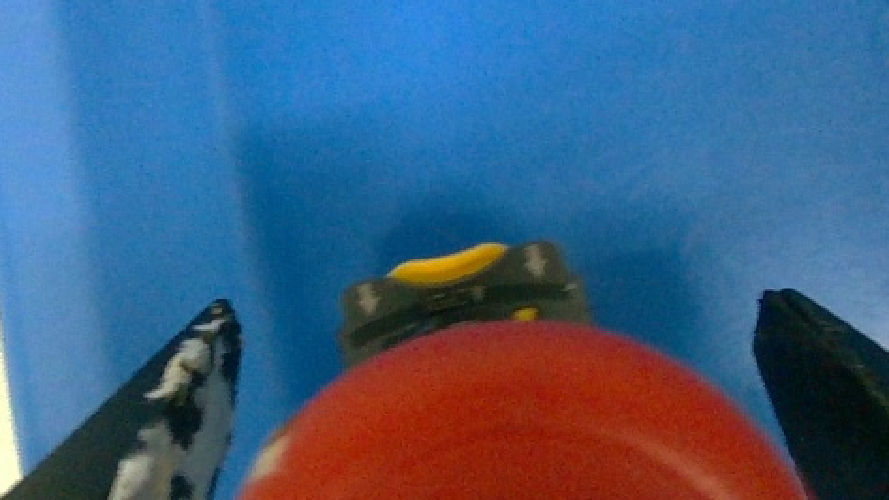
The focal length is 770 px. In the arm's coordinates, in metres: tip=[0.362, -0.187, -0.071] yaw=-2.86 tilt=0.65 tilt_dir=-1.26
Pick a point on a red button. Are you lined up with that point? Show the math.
Red button: pixel (523, 463)
Where the gripper would land, going straight down: (501, 325)
Gap right in the picture ≈ -0.001 m
Gap up in the picture ≈ -0.006 m
Picture right, in the arm's axes = (cos(yaw), sin(yaw)) = (cos(-2.86), sin(-2.86)) = (-0.961, -0.278)
Picture up, in the arm's axes = (-sin(yaw), cos(yaw)) = (0.278, -0.961)
Move = gap right * picture right + gap up * picture up = -0.001 * (-0.961, -0.278) + (-0.006) * (0.278, -0.961) = (-0.001, 0.006) m
Goal = tip + move = (0.362, -0.187) + (-0.001, 0.006) = (0.361, -0.181) m
Length of the move = sqrt((-0.001)^2 + 0.006^2) = 0.006 m
Lined up (within 0.02 m)? 0.006 < 0.02, so yes
